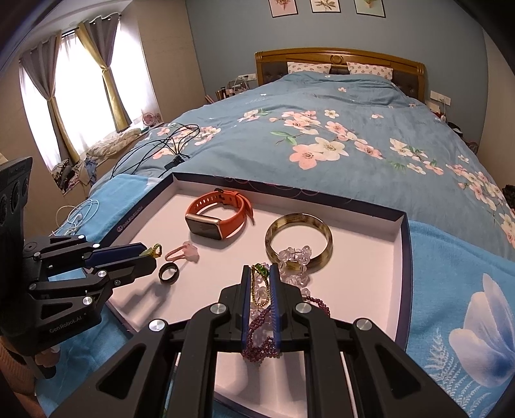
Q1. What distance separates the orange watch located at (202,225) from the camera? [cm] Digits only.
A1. 19

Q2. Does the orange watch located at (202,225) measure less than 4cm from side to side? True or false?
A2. false

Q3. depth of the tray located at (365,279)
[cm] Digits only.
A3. 14

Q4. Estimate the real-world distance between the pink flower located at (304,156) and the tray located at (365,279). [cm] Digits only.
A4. 32

